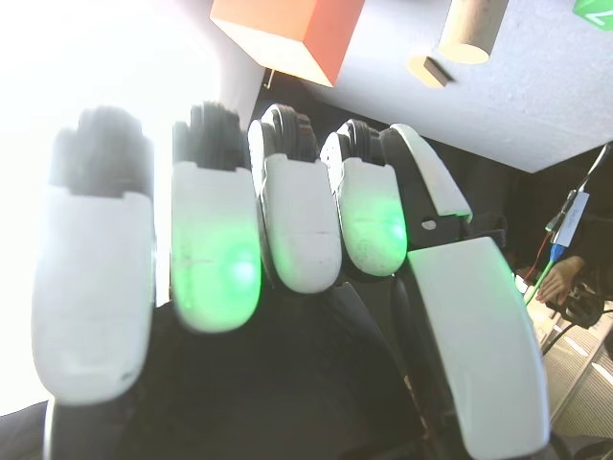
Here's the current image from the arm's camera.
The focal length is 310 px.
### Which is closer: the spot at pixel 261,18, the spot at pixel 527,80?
spot at pixel 261,18

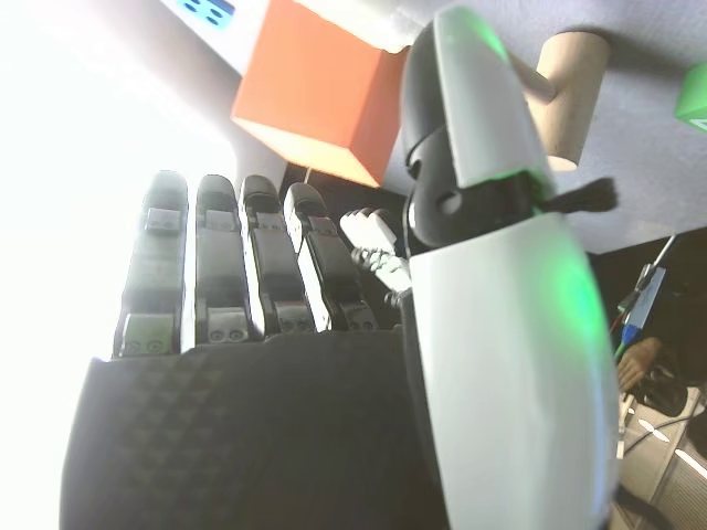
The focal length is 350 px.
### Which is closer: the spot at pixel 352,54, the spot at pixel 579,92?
spot at pixel 579,92

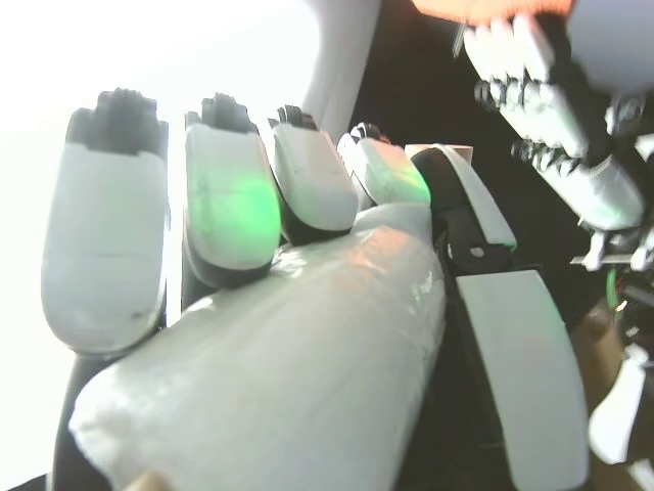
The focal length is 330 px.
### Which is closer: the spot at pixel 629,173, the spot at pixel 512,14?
spot at pixel 512,14

